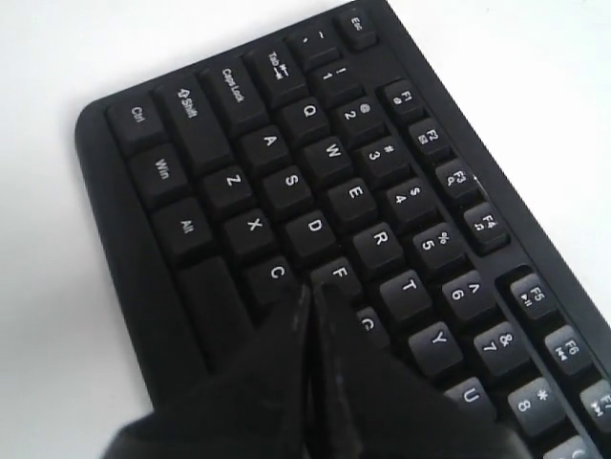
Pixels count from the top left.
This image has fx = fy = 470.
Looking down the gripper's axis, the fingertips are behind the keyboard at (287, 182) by 2.4 inches.
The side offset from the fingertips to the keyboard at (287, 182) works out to 0.3 inches left.
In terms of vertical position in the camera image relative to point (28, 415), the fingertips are further up.
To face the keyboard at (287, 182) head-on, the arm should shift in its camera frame up.
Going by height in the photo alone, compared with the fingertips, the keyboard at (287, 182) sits higher.
